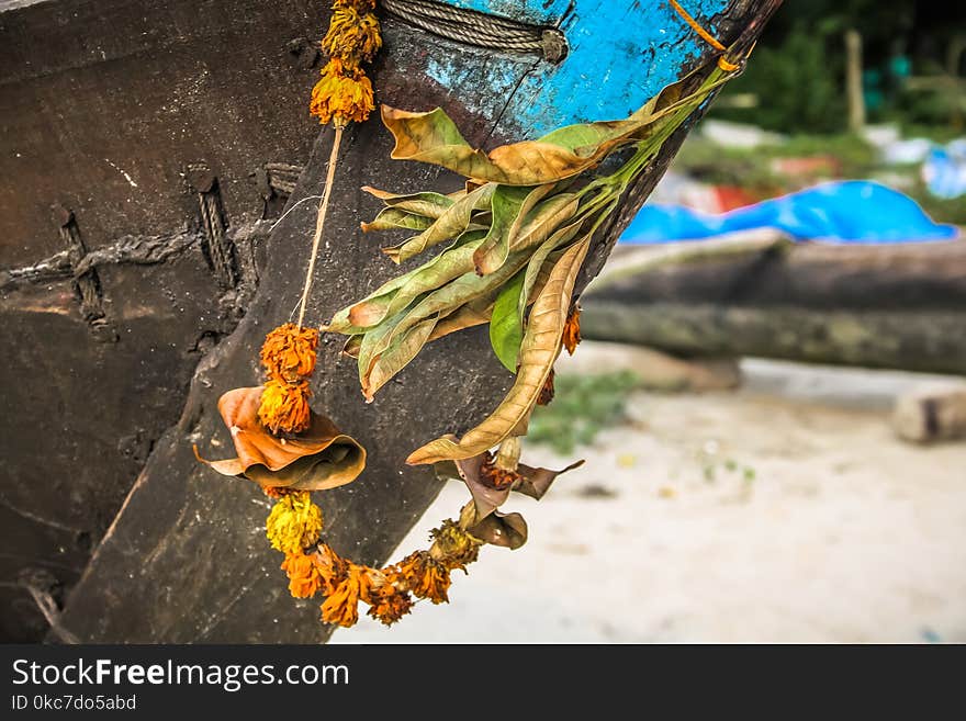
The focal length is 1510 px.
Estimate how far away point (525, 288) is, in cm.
123.4
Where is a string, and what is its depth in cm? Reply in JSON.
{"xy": [319, 220], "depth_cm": 133.4}
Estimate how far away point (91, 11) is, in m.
1.382
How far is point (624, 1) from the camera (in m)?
1.243
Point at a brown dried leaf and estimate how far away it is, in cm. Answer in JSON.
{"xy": [284, 454], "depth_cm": 128.3}
